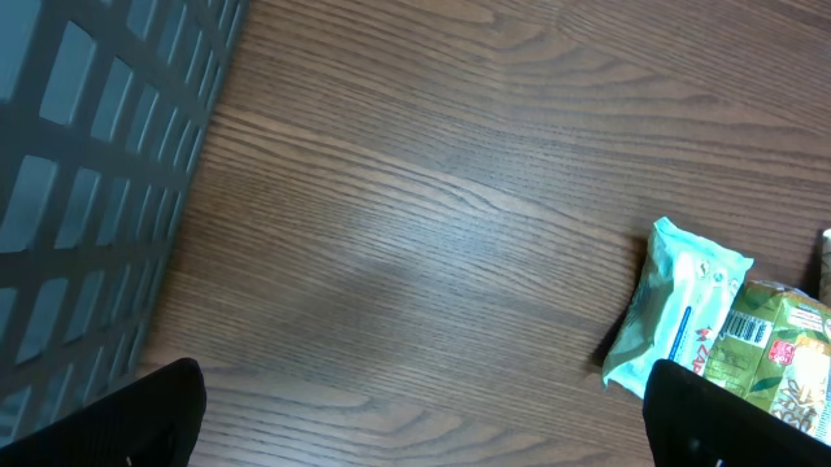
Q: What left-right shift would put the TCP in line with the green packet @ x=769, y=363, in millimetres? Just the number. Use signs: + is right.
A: +247
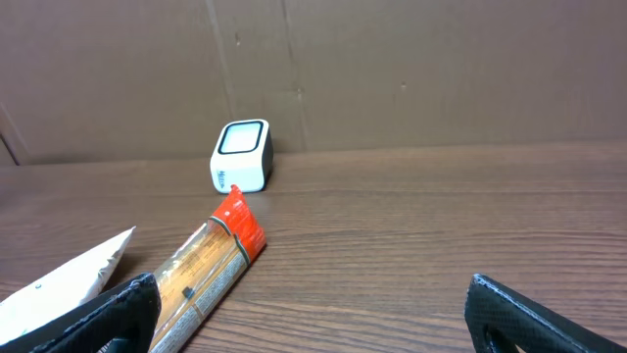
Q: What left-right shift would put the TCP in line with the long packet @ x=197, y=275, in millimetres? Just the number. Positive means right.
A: -107
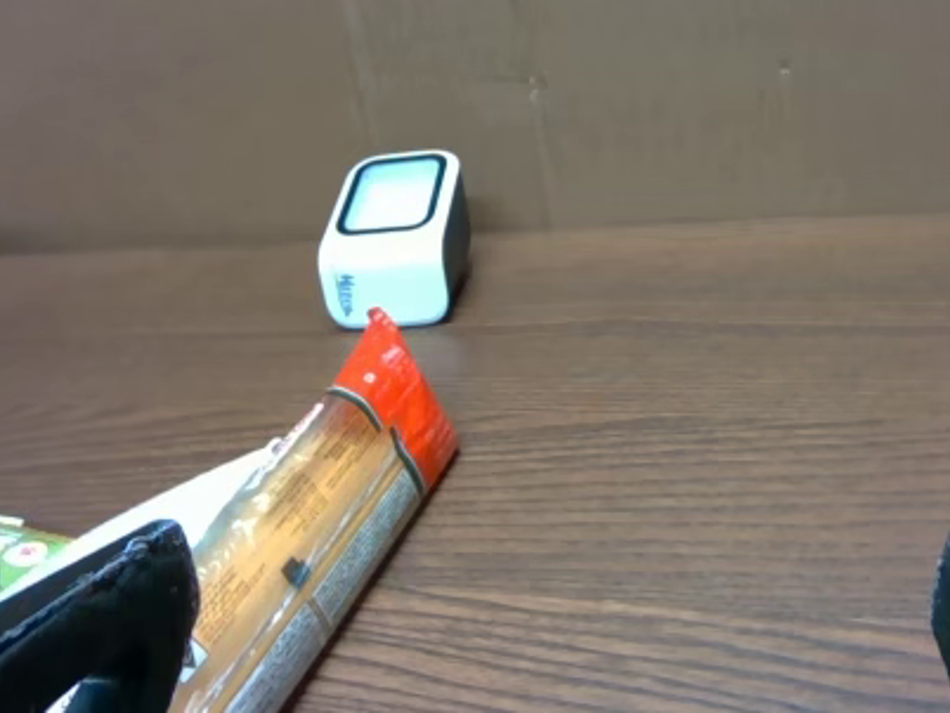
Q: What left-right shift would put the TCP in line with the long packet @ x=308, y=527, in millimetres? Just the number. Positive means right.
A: -101
